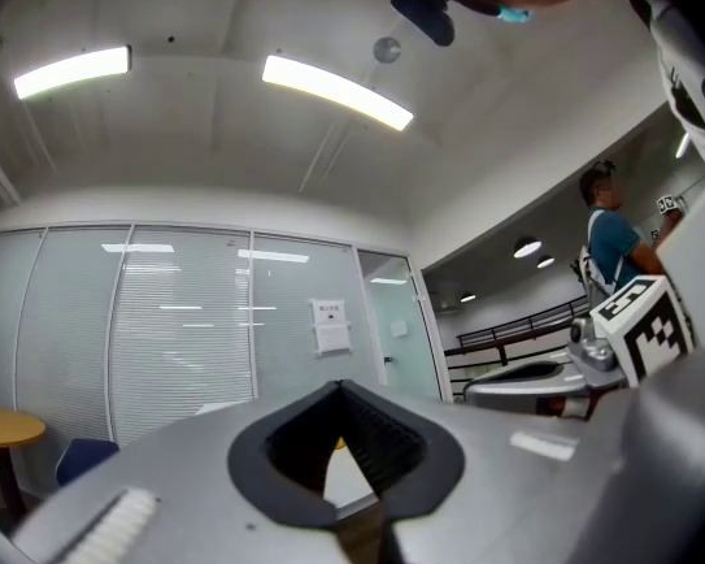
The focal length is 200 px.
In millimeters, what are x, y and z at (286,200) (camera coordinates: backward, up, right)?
(-1964, 895, -707)

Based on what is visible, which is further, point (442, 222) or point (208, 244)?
point (442, 222)

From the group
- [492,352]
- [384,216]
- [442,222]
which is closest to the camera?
[442,222]

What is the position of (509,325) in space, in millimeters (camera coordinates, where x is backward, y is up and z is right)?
(-5098, -1275, 4778)

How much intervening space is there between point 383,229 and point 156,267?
8.290ft

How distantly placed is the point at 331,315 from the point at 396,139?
2389 millimetres

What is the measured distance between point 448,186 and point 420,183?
0.539 m

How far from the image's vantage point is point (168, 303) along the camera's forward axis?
1.038 metres

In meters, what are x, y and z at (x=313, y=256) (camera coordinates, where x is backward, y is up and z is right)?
(-1.860, 0.249, -0.376)

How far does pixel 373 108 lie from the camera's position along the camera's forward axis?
4.162 ft

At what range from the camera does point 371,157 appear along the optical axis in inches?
96.17

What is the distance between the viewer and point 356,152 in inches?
91.65

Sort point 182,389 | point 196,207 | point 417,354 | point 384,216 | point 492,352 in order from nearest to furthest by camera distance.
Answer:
point 182,389 → point 196,207 → point 417,354 → point 384,216 → point 492,352

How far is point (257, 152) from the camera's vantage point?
201.3cm

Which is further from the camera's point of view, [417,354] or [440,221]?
[440,221]

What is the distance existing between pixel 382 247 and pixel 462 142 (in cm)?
172.9

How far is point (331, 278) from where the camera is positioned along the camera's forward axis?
186.1 cm

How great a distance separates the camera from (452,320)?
6.553 metres

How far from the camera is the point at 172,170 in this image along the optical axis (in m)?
1.372

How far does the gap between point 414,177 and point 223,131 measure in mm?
2677

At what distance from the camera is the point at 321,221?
2.093 meters

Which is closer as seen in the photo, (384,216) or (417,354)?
(417,354)

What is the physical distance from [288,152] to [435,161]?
78.18 inches
